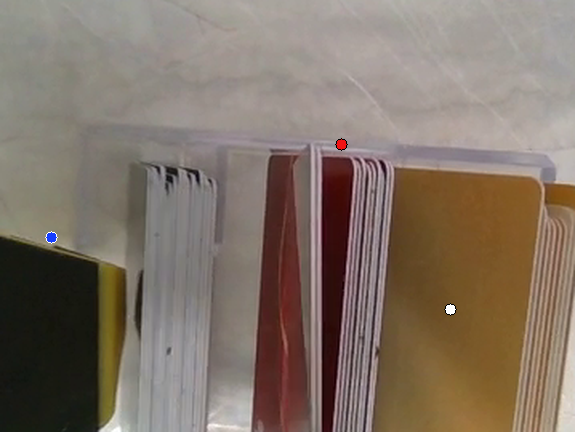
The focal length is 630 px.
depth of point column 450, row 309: 12.5 cm
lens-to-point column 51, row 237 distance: 19.1 cm
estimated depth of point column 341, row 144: 19.0 cm
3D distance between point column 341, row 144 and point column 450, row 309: 7.8 cm
